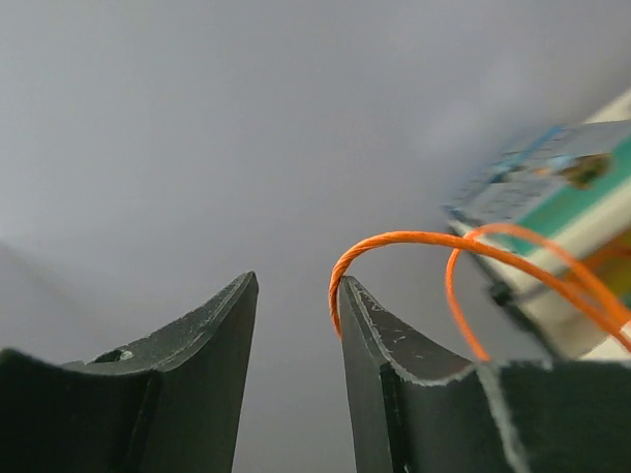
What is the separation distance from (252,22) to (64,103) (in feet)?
0.945

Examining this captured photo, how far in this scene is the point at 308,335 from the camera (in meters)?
0.678

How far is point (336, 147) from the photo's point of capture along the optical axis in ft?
1.969

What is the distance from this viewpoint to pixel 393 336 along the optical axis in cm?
8.9

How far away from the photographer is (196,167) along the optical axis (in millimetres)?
596

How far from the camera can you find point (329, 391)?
70.6 centimetres

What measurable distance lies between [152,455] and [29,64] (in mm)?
664

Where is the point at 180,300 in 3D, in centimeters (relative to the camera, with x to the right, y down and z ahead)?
(-21.8, 10.2, 65.1)

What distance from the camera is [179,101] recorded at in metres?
0.570

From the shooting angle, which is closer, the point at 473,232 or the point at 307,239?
the point at 473,232

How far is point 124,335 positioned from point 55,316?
0.346ft

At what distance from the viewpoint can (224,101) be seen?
574mm

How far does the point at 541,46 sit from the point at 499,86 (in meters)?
0.079

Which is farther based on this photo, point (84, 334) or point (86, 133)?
point (84, 334)

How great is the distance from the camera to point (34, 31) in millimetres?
535

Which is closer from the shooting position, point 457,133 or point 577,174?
point 577,174

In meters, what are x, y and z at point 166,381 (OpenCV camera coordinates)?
(-0.022, 0.022, 0.060)

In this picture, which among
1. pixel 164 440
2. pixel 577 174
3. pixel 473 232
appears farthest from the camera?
pixel 473 232

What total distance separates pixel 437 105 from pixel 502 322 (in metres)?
0.391

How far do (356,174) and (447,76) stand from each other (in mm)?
191

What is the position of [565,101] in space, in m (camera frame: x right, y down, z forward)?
(0.375, -0.203, 0.603)

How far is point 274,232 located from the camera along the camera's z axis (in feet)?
2.071

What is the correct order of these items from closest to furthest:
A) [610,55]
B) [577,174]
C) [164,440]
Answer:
[164,440], [577,174], [610,55]
